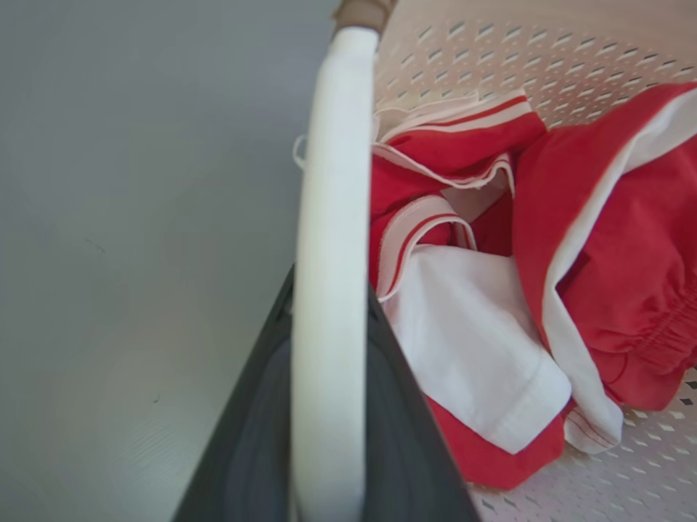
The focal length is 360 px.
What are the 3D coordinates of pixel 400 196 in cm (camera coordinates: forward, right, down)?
(16.9, 2.4, -3.1)

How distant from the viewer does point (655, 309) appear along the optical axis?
0.493 feet

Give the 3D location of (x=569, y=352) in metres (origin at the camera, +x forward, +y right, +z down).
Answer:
(0.152, 0.090, 0.037)

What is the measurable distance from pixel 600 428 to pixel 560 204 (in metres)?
0.126

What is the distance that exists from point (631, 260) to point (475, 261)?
0.181 feet

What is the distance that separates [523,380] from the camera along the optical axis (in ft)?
0.479

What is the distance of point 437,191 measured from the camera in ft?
0.568

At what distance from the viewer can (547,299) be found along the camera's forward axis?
0.463ft

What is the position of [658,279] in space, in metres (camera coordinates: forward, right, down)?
(0.144, 0.120, 0.007)

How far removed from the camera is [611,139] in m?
0.130

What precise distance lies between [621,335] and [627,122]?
3.44 inches

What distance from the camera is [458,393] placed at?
6.19 inches

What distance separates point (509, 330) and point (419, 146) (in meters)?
0.088

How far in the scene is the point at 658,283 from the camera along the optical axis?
0.144m

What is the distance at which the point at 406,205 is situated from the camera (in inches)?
6.58

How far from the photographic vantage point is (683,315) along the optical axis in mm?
151

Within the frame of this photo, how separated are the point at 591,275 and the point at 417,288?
2.62 inches

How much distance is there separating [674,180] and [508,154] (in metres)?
0.063
